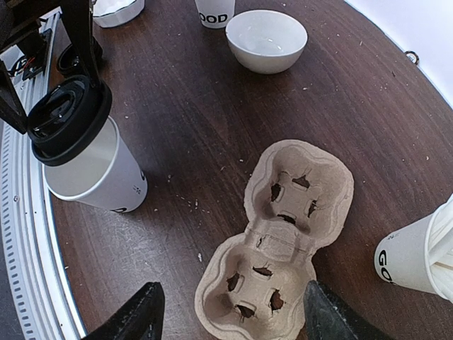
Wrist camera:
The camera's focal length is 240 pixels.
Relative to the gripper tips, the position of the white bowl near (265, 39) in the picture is higher.
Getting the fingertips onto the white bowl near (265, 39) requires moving 5.4 centimetres right, 13.8 centimetres up and 33.9 centimetres forward.
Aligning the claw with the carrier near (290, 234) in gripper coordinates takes 5.5 centimetres right and 5.7 centimetres down.
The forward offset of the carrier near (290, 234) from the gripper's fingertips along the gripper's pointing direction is 11.1 centimetres.
